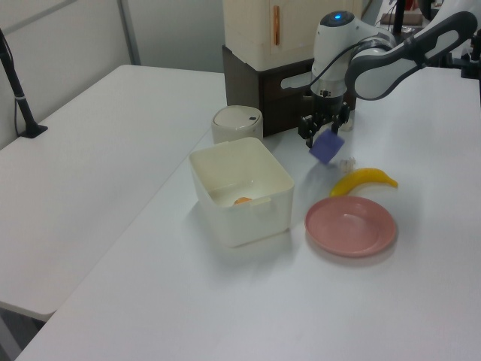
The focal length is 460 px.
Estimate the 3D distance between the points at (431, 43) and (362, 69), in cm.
13.1
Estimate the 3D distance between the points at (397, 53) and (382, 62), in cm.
3.2
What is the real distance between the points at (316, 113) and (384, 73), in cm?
25.1
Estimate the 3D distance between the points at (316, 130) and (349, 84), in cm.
22.1
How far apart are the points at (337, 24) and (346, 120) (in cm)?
30.3
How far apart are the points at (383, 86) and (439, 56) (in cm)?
11.4
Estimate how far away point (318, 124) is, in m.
1.154
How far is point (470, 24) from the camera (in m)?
0.834
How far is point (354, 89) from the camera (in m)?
0.950
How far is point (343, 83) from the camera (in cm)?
105.0
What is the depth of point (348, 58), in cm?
100.5
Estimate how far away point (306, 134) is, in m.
1.162
